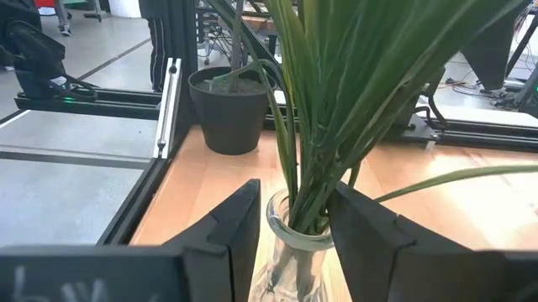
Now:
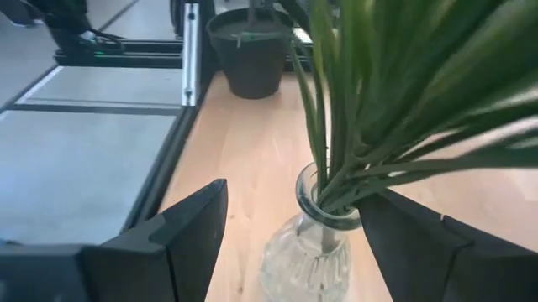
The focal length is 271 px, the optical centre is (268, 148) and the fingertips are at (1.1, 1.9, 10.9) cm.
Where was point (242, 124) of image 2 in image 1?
[217, 180]
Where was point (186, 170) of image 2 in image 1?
[152, 223]
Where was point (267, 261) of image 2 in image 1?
out of view
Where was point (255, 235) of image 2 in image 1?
out of view
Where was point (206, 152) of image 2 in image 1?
[176, 206]
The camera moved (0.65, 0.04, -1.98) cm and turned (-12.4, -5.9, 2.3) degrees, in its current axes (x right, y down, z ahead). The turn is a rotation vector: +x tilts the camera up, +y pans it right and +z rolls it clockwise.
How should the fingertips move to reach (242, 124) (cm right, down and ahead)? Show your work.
Match in image 1: (217, 180)
Lens distortion: small
Corrected for the turn = (217, 180) rotated by (12.4, 5.9, -2.3) degrees = (246, 122)
Parallax in x = 246 − 242 = 4 px, too small to triangulate
Depth by eye ≈ 36.4 cm
Right of the camera = (x − centre x) × depth / focal length = (242 − 268) × 36.4 / 271 = -3.5 cm
Down from the camera = (y − centre y) × depth / focal length = (124 − 148) × 36.4 / 271 = -3.2 cm
Offset = (right, down, depth) − fingertips = (-3.5, -3.2, 36.4) − (1.1, 1.9, 10.9) = (-4.6, -5.1, 25.5) cm
Between the fingers? no
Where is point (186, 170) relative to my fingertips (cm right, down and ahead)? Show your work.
Match in image 1: (152, 223)
Lens distortion: small
Corrected for the turn = (152, 223) rotated by (12.4, 5.9, -2.3) degrees = (189, 165)
Parallax in y = 165 − 170 = -5 px, too small to triangulate
Depth by eye ≈ 31.0 cm
Right of the camera = (x − centre x) × depth / focal length = (186 − 268) × 31.0 / 271 = -9.4 cm
Down from the camera = (y − centre y) × depth / focal length = (170 − 148) × 31.0 / 271 = 2.5 cm
Offset = (right, down, depth) − fingertips = (-9.4, 2.5, 31.0) − (1.1, 1.9, 10.9) = (-10.5, 0.6, 20.1) cm
Between the fingers? no
